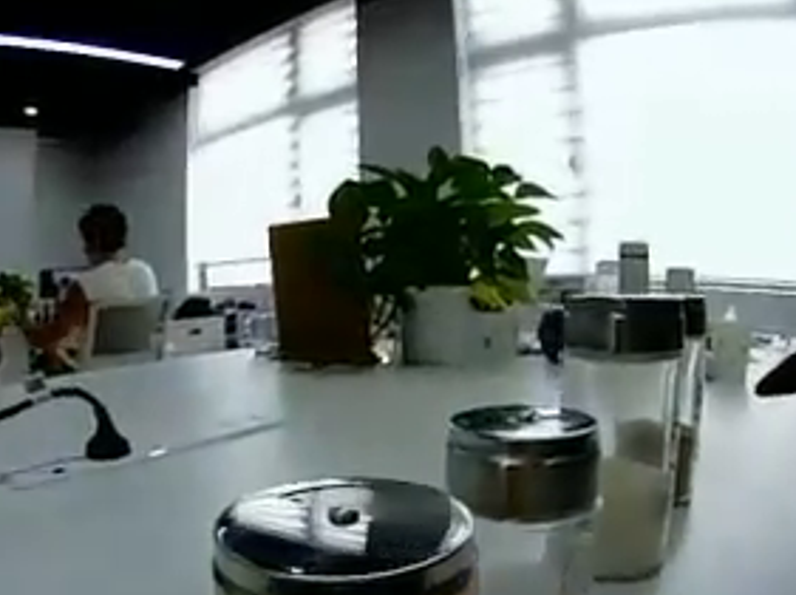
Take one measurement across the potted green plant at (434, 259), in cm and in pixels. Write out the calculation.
Real size: about 34.1 cm
Edge pixels: (357, 278), (555, 231)
Size in the image = sqrt((555 - 357)^2 + (278 - 231)^2) = 204 px
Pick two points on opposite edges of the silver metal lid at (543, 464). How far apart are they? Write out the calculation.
Real size: about 4.0 cm
Edge pixels: (448, 464), (599, 464)
Size in the image = 599 - 448 = 151 px
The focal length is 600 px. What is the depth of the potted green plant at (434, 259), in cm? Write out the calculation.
Distance from the camera = focal length * real size / size in the image = 600 * 34.1 / 204 = 100.3 cm
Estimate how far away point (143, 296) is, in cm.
251.5
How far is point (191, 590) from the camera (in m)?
0.24
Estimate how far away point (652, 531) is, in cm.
22.7
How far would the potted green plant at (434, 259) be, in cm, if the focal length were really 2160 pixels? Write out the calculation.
Distance from the camera = focal length * real size / size in the image = 2160 * 34.1 / 204 = 361.1 cm
